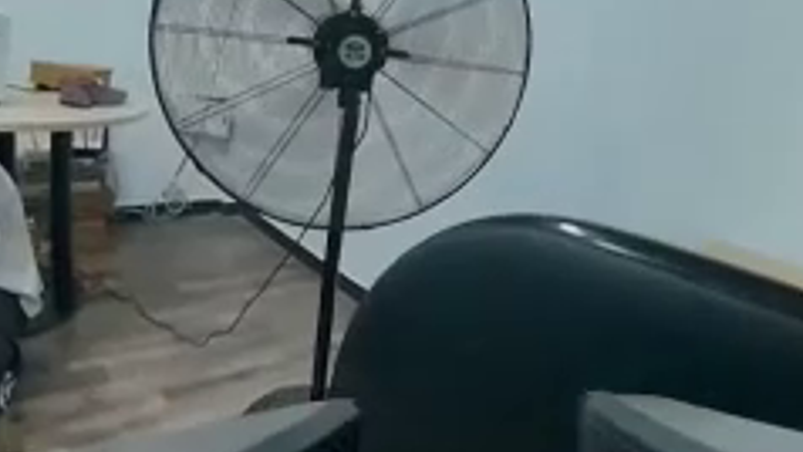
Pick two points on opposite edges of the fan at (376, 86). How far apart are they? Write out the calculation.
Physical size ≈ 75.2 cm
Edge pixels: (211, 175), (523, 8)
Apparent size = √((523 - 211)² + (175 - 8)²) = 354 px
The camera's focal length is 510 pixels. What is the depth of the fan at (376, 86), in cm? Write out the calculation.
Depth = focal length · physical size / apparent size = 510 · 75.2 / 354 = 108.3 cm
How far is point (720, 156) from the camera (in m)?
1.248
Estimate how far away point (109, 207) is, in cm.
220.3
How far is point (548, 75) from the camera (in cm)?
157.2
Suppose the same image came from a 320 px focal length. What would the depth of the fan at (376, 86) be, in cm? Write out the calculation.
Depth = focal length · physical size / apparent size = 320 · 75.2 / 354 = 68.0 cm
